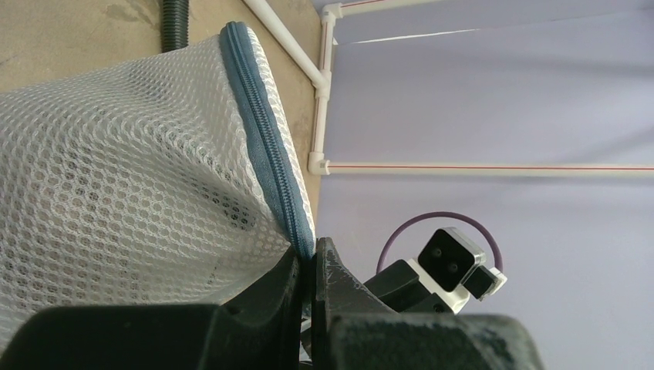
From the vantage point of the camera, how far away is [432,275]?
0.913 ft

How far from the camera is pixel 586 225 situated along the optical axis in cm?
66.2

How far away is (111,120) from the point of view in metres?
0.125

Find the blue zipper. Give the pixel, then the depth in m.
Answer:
(268, 146), 0.118 m

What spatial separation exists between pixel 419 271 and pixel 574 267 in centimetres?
56.0

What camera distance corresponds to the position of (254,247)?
13.5cm

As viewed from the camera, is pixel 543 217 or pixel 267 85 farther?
pixel 543 217

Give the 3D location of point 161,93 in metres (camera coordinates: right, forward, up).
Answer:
(-0.072, 0.139, 0.040)

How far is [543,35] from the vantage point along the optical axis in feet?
2.510

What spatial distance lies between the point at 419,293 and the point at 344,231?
0.565 metres

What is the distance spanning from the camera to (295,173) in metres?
0.119

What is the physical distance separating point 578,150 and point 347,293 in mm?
804

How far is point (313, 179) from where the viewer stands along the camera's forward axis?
77.8 cm

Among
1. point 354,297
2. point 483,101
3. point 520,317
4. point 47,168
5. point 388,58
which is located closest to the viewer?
point 354,297

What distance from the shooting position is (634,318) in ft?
1.999

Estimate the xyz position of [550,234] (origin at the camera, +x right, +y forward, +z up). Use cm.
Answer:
(45.1, 67.8, -9.6)

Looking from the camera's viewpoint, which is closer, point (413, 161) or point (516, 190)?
point (516, 190)

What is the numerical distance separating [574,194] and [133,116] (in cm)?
80.1
